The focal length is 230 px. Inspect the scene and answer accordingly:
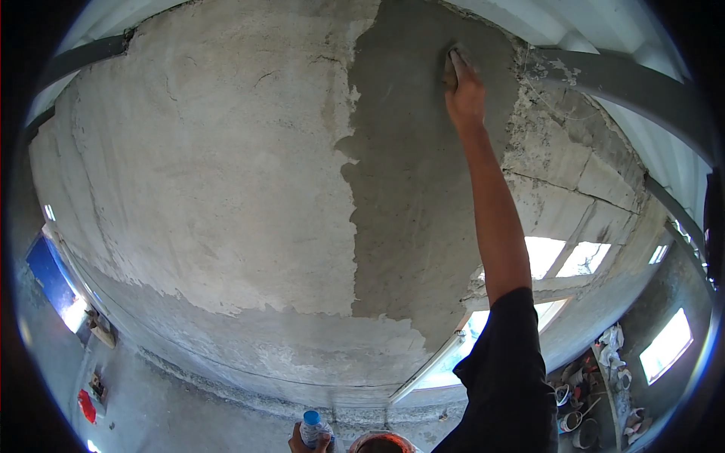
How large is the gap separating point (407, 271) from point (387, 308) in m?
0.195

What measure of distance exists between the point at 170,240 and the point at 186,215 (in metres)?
0.173

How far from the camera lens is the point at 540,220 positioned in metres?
0.585

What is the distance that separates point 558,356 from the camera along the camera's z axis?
1.412 m

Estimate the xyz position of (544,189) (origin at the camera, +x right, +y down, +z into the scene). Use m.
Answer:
(0.511, -0.107, 0.520)

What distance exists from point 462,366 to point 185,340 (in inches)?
67.10

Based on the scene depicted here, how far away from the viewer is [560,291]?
2.663 feet

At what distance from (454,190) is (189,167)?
0.673 metres

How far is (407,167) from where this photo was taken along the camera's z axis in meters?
0.486

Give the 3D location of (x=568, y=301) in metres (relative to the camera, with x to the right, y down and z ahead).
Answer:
(1.125, 0.418, 0.870)

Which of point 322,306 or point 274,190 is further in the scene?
point 322,306

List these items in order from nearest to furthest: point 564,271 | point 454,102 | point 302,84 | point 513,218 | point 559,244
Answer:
1. point 513,218
2. point 454,102
3. point 302,84
4. point 564,271
5. point 559,244

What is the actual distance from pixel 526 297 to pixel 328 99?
465 millimetres

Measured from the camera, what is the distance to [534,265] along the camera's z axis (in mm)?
841

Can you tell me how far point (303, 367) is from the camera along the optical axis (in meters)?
1.133

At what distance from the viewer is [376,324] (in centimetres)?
85.0

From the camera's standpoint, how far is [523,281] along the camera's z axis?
0.265m

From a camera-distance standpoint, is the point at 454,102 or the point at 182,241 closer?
the point at 454,102

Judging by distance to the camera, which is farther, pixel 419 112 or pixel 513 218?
pixel 419 112

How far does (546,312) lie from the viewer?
3.364ft

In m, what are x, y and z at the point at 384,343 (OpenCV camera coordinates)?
(0.083, 0.529, 0.953)

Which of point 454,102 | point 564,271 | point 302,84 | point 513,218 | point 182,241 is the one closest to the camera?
point 513,218

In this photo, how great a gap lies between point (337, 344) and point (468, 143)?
959 mm
